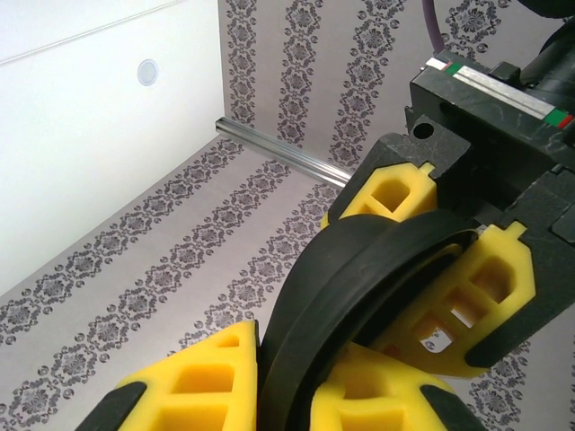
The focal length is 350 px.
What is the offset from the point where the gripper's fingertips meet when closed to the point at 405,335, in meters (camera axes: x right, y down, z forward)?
(0.036, 0.000, 0.010)

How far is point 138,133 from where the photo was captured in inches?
27.63

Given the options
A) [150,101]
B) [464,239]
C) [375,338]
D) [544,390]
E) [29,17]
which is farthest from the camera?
[150,101]

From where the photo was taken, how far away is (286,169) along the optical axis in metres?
0.82

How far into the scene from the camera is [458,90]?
0.11 metres

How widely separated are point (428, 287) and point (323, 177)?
70.1 cm

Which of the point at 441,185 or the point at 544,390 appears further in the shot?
the point at 544,390

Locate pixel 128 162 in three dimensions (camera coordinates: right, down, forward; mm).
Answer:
(-307, -112, 709)

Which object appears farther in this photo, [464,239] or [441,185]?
[441,185]

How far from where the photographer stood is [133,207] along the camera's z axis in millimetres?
724

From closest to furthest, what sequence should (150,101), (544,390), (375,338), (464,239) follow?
(464,239)
(375,338)
(544,390)
(150,101)

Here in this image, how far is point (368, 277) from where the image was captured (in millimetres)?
66

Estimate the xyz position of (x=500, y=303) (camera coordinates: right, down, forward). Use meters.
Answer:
(0.057, 0.022, 0.092)

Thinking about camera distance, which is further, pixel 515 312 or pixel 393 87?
pixel 393 87

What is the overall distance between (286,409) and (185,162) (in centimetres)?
80.9

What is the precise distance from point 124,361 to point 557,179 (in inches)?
22.53

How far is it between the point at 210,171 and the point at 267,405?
2.525 feet

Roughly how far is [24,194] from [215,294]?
13.78 inches

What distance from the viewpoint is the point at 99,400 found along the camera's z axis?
48.3cm

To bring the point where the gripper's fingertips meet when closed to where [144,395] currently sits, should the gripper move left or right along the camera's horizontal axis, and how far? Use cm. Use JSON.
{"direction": "left", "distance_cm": 2.5}

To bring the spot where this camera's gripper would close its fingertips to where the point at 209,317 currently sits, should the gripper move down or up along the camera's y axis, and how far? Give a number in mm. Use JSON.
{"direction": "down", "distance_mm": 127}

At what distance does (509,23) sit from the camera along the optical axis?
0.47 meters

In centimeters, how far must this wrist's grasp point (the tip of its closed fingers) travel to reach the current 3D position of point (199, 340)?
49.7

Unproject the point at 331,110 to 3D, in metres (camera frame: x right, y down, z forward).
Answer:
(0.100, -0.217, 0.711)

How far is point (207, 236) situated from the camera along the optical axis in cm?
68.2

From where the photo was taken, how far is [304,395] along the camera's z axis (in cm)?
6.8

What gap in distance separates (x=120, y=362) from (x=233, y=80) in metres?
0.61
